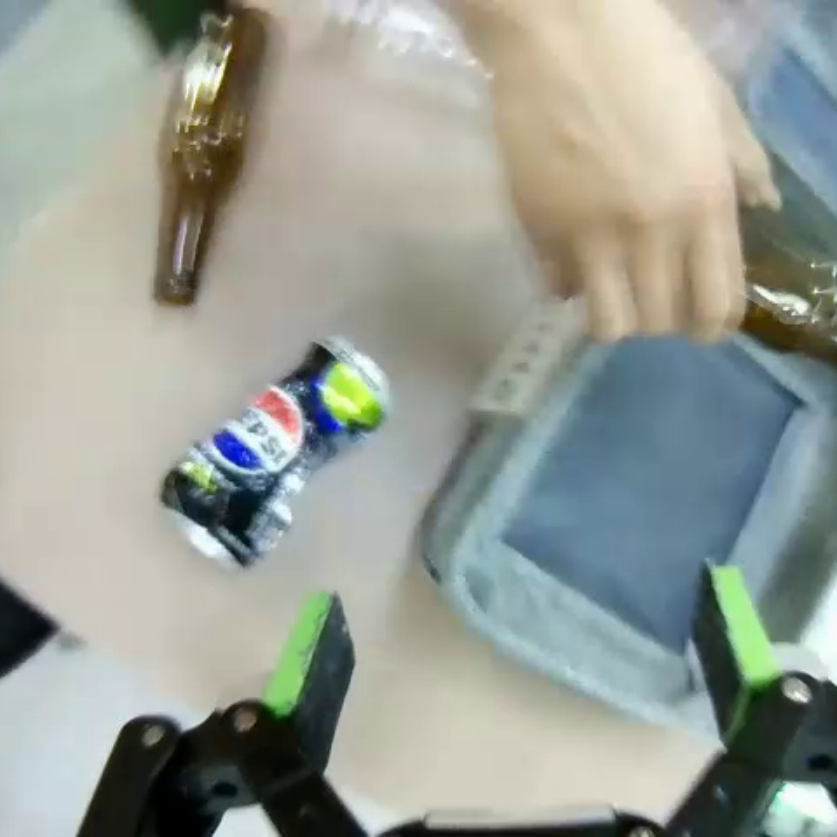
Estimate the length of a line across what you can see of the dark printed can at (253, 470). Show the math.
Real size ~ 12.5 cm
Edge pixels: (192, 541), (357, 352)
Size in the image = sqrt((357 - 192)**2 + (541 - 352)**2) = 251 px
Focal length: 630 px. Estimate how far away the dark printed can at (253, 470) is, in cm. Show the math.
Depth = focal length * real size / size in the image = 630 * 12.5 / 251 = 31.4 cm
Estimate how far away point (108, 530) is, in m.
0.338
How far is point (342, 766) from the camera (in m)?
0.342
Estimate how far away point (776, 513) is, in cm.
38.6
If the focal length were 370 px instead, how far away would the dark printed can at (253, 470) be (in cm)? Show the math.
Depth = focal length * real size / size in the image = 370 * 12.5 / 251 = 18.4 cm
